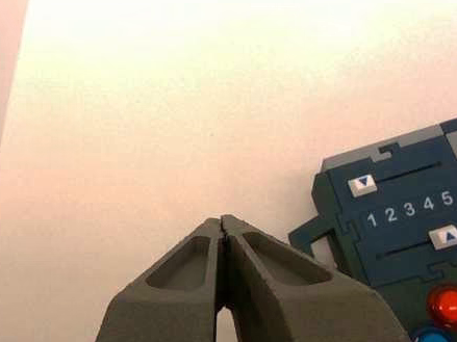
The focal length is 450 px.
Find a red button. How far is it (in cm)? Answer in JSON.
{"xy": [451, 303], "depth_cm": 32.4}
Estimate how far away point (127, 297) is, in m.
0.083
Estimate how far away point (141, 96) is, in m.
0.537
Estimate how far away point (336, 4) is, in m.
0.522
